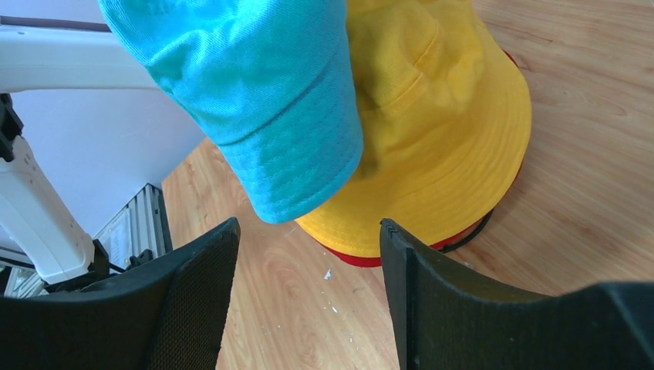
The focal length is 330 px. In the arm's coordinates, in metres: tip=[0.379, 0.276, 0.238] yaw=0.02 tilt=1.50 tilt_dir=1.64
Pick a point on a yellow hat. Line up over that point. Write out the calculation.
Yellow hat: pixel (443, 103)
Where the gripper would land: (438, 326)
Gap right in the picture ≈ 0.067 m
Gap up in the picture ≈ 0.077 m
Picture right, in the arm's axes = (cos(yaw), sin(yaw)) = (cos(0.02), sin(0.02)) = (1.000, 0.020)
Picture up, in the arm's axes = (-sin(yaw), cos(yaw)) = (-0.020, 1.000)
Move = gap right * picture right + gap up * picture up = 0.067 * (1.000, 0.020) + 0.077 * (-0.020, 1.000) = (0.065, 0.078) m
New position = tip + move = (0.379, 0.276) + (0.065, 0.078) = (0.444, 0.354) m
Length of the move = sqrt(0.065^2 + 0.078^2) = 0.102 m
Lined up already (within 0.02 m)? 0.102 >= 0.02, so no
